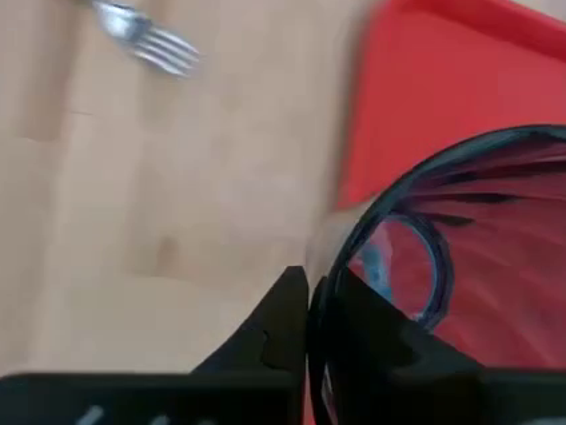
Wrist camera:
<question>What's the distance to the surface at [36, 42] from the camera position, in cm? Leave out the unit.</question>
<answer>26</answer>
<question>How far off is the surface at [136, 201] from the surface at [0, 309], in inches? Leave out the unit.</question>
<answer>4</answer>
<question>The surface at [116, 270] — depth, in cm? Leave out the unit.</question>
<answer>27</answer>
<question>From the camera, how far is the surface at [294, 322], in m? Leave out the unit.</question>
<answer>0.07</answer>
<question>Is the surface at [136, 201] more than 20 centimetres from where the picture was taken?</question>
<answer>yep</answer>
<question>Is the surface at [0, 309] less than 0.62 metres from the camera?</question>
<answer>yep</answer>
